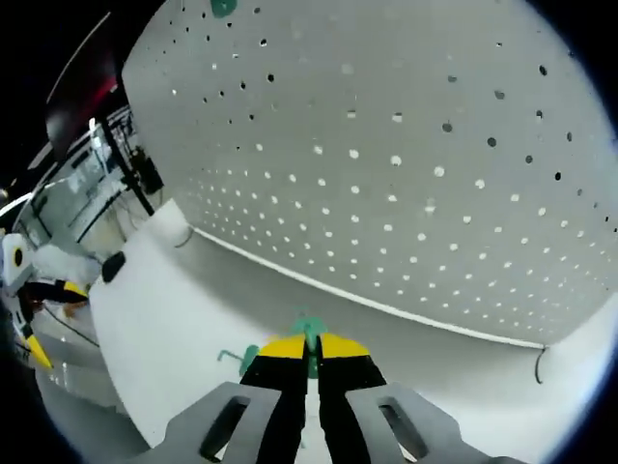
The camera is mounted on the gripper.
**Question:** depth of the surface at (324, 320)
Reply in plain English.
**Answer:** The surface at (324, 320) sits about 22.8 cm away.

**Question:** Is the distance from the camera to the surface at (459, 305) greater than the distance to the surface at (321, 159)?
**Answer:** Yes.

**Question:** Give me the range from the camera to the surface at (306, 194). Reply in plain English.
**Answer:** The surface at (306, 194) sits about 15.9 cm away.

